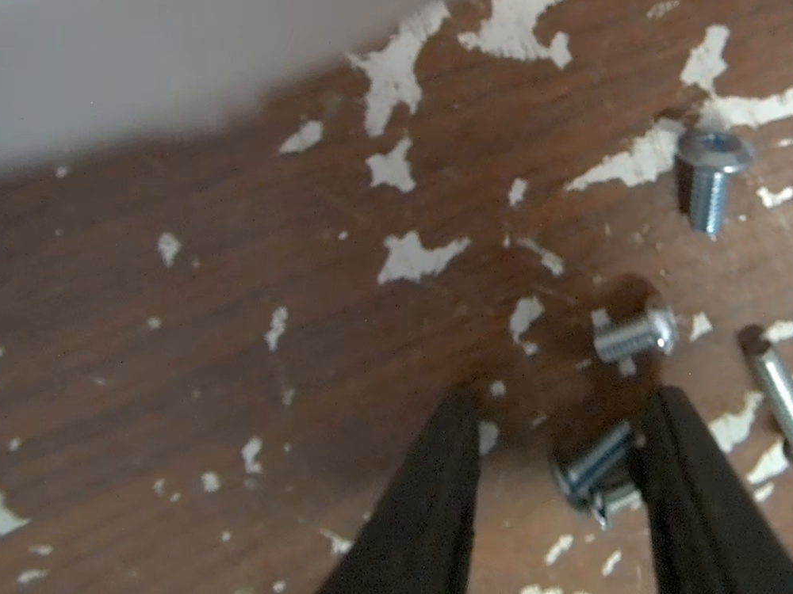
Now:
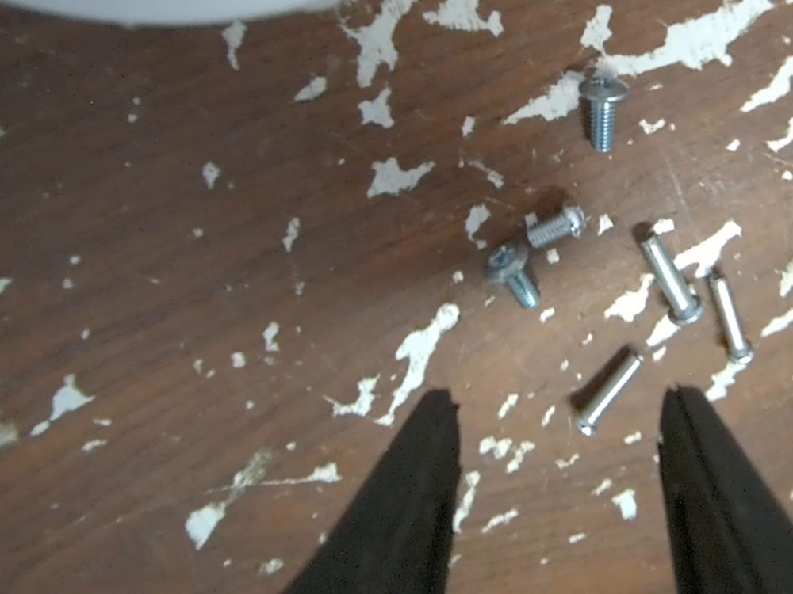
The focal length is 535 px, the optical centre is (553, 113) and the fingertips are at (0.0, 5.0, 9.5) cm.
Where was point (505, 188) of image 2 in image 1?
[565, 276]
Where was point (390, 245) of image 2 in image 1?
[408, 345]
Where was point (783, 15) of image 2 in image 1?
out of view
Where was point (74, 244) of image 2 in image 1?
out of view
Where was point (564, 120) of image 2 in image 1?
[652, 187]
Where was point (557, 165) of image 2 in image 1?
[639, 247]
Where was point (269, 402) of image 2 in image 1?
[250, 534]
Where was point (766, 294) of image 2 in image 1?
out of view
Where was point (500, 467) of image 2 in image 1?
out of view
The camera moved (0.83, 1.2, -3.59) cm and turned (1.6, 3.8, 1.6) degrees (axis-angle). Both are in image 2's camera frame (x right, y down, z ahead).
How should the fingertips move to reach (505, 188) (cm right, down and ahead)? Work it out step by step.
Same point in image 1: (565, 276)
Lens distortion: small
Without the rotation = (565, 276) rotated by (-1.6, -3.8, -1.6) degrees = (534, 293)
Parallax in y = 293 − 188 = 105 px
Pixels from centre = 293 − 113 = 180 px
Depth = (focal length × move down − pixels from centre × move ahead) / parallax = (535 × 1.2 − 180 × (-3.59)) / 105 = (642 − (-646.2)) / 105 = 1288.2 / 105 = 12.3 cm
Right of the camera = (x − centre x) × depth / focal length = (505 − 553) × 12.3 / 535 = -1.1 cm
Down from the camera = (y − centre y) × depth / focal length = (188 − 113) × 12.3 / 535 = 1.7 cm
Offset = (right, down, depth) − fingertips = (-1.1, 1.7, 12.3) − (0.0, 5.0, 9.5) = (-1.1, -3.3, 2.8) cm
Between the fingers? no
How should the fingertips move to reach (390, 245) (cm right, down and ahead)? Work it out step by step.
Same point in image 1: (408, 345)
Lens distortion: small
Without the rotation = (408, 345) rotated by (-1.6, -3.8, -1.6) degrees = (374, 373)
Parallax in y = 373 − 245 = 128 px
Pixels from centre = 373 − 113 = 260 px
Depth = (focal length × move down − pixels from centre × move ahead) / parallax = (535 × 1.2 − 260 × (-3.59)) / 128 = (642 − (-933.4)) / 128 = 1575.4 / 128 = 12.3 cm
Right of the camera ≈ -3.8 cm
Down from the camera ≈ 2.8 cm
Offset = (right, down, depth) − fingertips = (-3.8, 2.8, 12.3) − (0.0, 5.0, 9.5) = (-3.8, -2.2, 2.8) cm
Between the fingers? no
